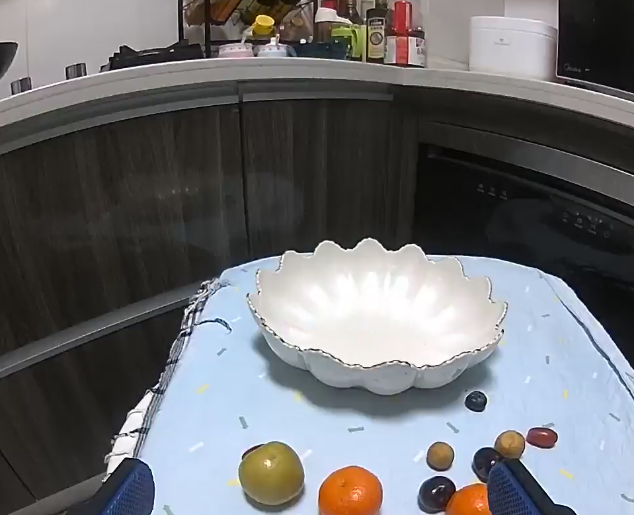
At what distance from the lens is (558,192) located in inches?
24.84

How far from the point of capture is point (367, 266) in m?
0.566

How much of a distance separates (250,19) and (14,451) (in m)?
1.196

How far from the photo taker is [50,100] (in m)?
0.446

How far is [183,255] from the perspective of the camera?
2.243 ft

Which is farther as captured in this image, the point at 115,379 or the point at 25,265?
the point at 115,379

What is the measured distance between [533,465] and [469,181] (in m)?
0.618

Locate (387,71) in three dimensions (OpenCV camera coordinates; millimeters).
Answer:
(144, -400, 787)

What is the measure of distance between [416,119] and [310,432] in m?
0.740

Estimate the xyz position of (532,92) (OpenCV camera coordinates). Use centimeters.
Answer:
(36.1, -30.4, 59.3)

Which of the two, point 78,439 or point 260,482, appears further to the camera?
point 78,439

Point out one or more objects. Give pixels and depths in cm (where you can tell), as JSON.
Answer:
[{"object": "green fruit", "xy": [271, 473], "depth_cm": 25.0}, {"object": "blueberry", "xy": [475, 402], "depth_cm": 35.5}, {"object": "white scalloped bowl", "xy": [325, 352]}, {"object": "red date", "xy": [541, 437], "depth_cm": 30.3}, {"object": "dark plum", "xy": [435, 493], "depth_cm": 24.9}, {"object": "orange", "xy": [350, 496], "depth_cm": 23.7}]

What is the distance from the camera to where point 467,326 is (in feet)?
1.502

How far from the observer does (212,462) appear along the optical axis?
0.980 ft

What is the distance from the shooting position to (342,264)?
562 mm

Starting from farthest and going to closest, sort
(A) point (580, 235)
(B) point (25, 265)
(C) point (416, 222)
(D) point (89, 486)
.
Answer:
(C) point (416, 222)
(D) point (89, 486)
(A) point (580, 235)
(B) point (25, 265)

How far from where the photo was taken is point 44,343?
1.829 ft

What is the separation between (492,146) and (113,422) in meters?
0.907
